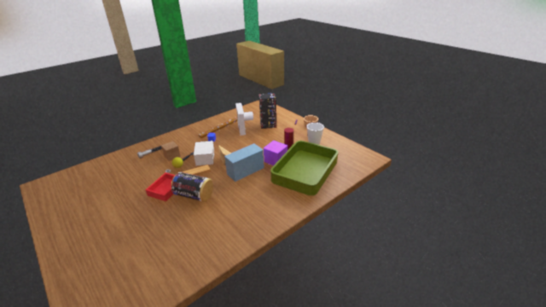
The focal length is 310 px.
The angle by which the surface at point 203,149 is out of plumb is 89°.
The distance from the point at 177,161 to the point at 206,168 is 10 cm.
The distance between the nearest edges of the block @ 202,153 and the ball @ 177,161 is 4 cm.
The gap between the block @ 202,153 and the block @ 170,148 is 6 cm.
